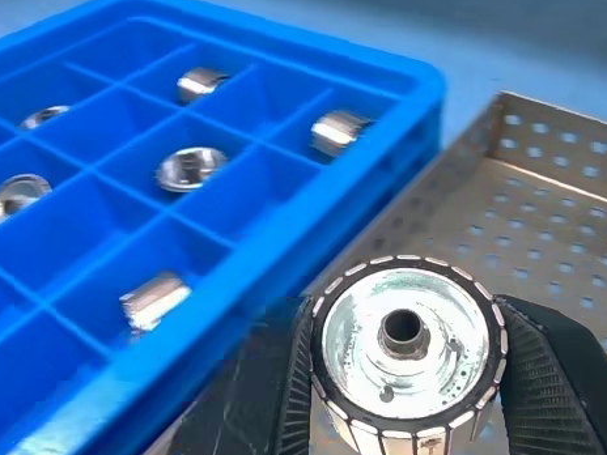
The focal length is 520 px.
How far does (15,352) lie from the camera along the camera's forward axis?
190mm

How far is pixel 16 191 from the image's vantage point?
259 mm

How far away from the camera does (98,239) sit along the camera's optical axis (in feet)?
0.86

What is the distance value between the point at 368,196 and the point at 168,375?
0.366 ft

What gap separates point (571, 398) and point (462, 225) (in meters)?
0.22

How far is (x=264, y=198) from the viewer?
0.27 metres

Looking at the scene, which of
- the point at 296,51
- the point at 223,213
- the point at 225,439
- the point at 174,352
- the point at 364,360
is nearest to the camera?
the point at 225,439

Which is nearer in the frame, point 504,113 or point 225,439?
point 225,439

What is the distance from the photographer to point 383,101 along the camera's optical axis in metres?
0.28

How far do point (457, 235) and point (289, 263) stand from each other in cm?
11.4

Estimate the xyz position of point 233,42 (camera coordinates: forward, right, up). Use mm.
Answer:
(334, -43, 115)

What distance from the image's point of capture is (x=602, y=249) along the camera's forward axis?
253 millimetres

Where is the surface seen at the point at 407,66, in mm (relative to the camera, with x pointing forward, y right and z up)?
(277, 56, 86)

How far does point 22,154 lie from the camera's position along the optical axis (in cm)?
28.2

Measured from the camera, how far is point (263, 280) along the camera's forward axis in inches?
7.17

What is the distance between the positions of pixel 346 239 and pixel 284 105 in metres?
0.13

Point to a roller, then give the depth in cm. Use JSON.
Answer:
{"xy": [407, 360], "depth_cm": 9.0}

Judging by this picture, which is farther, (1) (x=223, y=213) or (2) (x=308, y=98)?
(2) (x=308, y=98)
